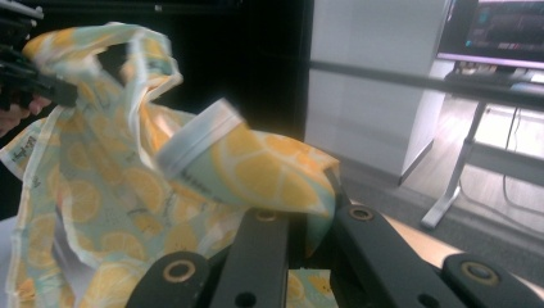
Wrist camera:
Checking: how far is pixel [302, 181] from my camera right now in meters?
Roughly 0.078 m.
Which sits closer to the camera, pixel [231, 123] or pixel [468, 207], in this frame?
Pixel [231, 123].
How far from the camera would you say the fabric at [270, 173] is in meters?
Roughly 0.078 m.
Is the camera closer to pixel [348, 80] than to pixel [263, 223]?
No.
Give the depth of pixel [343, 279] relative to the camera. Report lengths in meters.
Roughly 0.073 m.
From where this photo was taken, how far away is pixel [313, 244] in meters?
Roughly 0.079 m.
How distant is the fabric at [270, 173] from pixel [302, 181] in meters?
Roughly 0.009 m.
